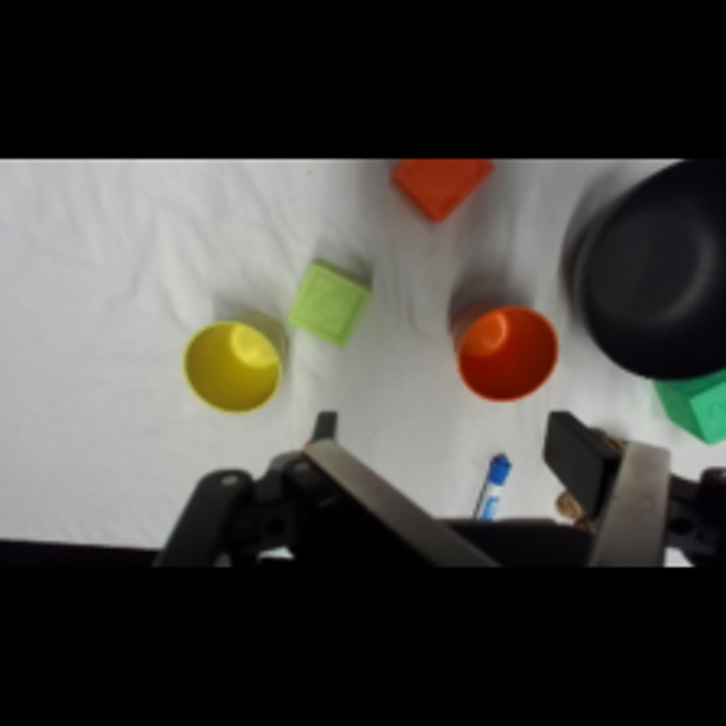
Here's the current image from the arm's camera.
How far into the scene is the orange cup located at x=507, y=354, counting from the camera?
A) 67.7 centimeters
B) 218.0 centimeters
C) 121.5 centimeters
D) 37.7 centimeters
D)
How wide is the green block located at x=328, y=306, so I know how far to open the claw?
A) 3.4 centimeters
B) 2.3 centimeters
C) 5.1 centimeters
C)
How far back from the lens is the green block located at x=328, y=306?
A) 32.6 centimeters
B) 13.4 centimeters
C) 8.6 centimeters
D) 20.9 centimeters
A)
